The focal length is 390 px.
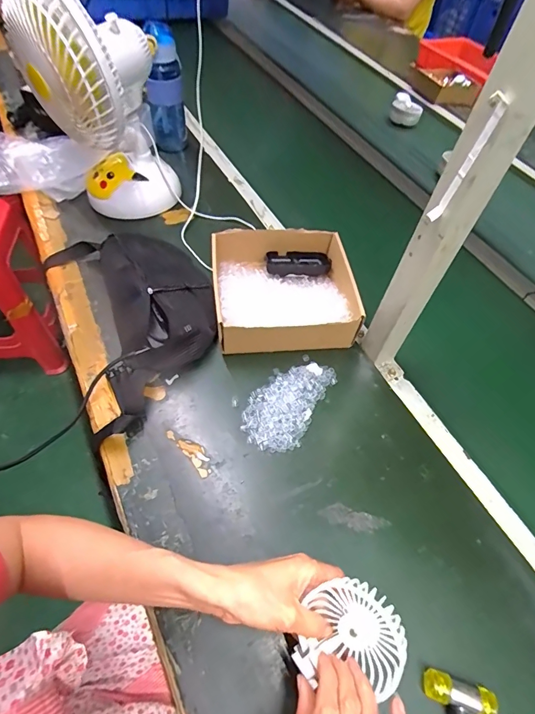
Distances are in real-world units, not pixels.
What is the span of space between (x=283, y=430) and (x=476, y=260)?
0.518 metres

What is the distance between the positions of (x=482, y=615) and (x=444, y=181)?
457 millimetres

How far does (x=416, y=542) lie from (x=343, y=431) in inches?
6.20

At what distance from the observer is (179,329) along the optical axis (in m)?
0.550

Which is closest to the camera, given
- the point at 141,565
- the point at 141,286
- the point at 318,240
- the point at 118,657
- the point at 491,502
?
the point at 141,565

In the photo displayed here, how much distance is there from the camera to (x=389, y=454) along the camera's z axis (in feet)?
1.684

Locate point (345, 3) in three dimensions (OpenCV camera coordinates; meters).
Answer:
(0.324, -1.468, 1.741)

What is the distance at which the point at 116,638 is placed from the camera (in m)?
0.445

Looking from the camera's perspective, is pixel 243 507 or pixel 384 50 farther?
pixel 384 50

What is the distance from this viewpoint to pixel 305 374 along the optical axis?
0.568 m

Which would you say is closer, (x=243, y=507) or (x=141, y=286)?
(x=243, y=507)

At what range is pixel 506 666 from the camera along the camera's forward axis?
15.04 inches

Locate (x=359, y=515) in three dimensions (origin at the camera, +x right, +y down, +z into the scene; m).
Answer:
(0.110, 0.192, 0.463)

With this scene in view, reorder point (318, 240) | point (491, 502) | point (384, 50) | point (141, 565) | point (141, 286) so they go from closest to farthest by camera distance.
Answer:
point (141, 565) < point (491, 502) < point (141, 286) < point (318, 240) < point (384, 50)

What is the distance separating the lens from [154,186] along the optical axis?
76.2 cm

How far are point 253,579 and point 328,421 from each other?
252mm

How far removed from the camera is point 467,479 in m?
0.505

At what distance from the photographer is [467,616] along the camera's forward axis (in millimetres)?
406

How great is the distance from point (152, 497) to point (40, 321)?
37.05 inches

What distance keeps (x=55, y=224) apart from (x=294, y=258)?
0.453 m

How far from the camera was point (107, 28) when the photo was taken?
1.980 ft

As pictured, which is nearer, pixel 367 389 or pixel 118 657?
pixel 118 657

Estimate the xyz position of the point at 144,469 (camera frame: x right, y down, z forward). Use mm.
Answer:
(-152, 140, 478)
